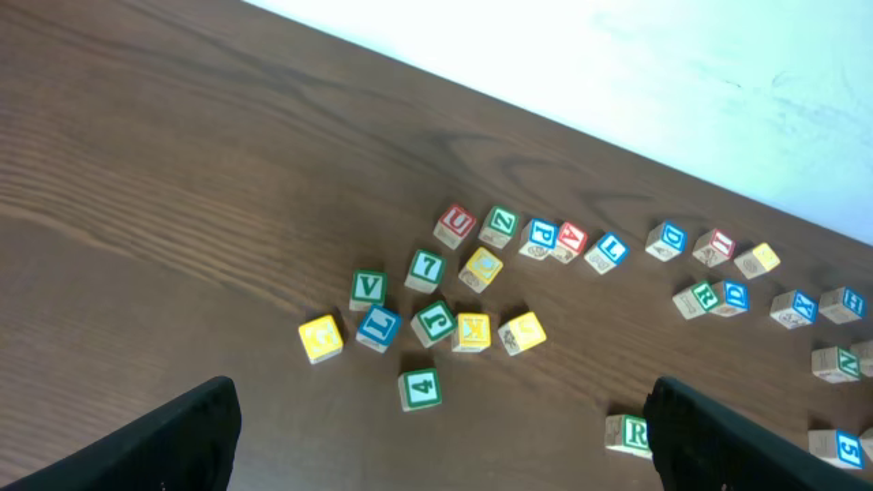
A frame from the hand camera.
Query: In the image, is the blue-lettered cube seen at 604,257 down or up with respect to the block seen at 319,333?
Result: up
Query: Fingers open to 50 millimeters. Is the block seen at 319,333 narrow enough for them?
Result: yes
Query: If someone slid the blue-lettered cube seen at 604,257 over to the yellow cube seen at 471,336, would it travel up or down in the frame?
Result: down
